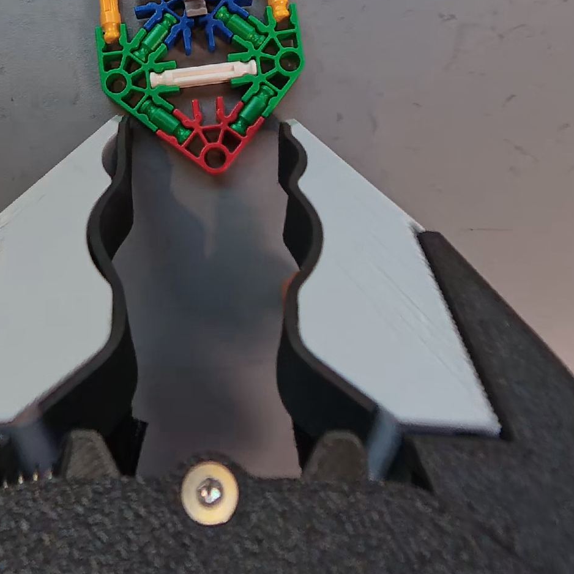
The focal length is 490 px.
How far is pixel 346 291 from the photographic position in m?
0.086

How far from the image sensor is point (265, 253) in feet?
0.501

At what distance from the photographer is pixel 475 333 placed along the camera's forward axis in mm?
83

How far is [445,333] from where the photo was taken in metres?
0.082

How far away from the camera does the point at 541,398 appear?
76 millimetres

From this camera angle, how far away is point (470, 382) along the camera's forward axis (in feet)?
0.252

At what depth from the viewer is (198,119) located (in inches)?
5.55

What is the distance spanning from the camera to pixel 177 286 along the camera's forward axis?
0.149 meters

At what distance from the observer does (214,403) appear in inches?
6.04
